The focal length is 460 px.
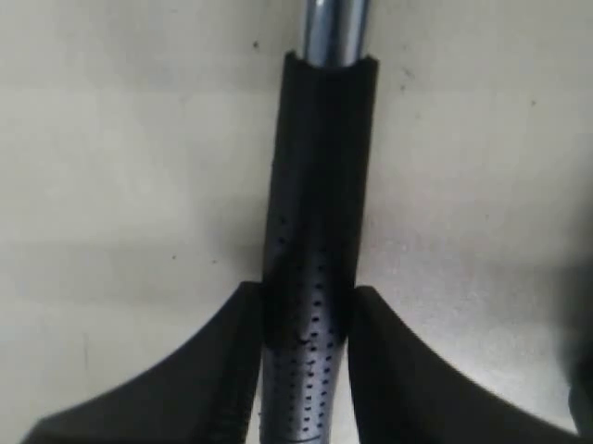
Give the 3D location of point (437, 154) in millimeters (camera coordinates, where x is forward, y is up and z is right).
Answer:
(104, 11, 32)

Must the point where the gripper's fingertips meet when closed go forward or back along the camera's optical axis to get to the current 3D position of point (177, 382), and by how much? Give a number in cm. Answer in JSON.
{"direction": "back", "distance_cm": 5.1}

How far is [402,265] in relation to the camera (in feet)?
0.402

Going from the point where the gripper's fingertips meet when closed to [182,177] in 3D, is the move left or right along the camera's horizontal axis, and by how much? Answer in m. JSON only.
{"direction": "left", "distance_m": 0.028}

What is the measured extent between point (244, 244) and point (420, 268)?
0.048 meters

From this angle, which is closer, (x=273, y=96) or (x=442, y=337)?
(x=273, y=96)

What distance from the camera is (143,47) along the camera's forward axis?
0.299 ft

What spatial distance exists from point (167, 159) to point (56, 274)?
4.9 centimetres

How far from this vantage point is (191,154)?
4.10 inches

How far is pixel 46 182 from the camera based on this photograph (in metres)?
0.108

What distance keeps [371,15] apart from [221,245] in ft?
0.216

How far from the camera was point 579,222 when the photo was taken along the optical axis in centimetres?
11.5

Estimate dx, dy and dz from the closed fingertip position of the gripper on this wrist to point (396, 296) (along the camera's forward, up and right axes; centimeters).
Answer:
(0.9, 0.7, 2.7)

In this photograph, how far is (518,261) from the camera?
12.2 cm

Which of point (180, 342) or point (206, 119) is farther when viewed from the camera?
point (180, 342)

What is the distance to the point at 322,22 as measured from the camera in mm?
81

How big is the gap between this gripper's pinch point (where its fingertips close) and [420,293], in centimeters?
3.5

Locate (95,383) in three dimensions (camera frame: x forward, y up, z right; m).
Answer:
(0.149, -0.059, -0.064)

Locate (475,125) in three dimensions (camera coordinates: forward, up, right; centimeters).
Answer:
(10.0, 1.7, 3.9)

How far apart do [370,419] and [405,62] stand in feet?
0.236

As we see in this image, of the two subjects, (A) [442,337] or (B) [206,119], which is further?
(A) [442,337]

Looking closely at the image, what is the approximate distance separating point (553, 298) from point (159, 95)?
0.383ft

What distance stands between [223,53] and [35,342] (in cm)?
10.6

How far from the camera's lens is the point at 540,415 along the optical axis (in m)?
0.159

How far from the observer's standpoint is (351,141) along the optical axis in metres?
0.091

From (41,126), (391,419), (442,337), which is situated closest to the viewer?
(391,419)

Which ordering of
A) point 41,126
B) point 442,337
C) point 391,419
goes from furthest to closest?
point 442,337 → point 41,126 → point 391,419
